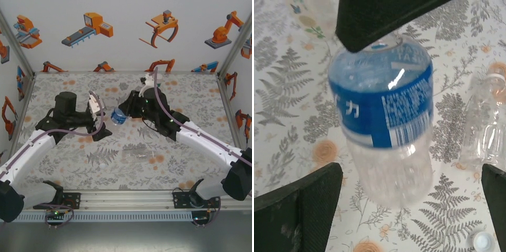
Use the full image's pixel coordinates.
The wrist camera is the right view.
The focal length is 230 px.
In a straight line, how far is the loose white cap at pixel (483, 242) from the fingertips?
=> approx. 24.0 cm
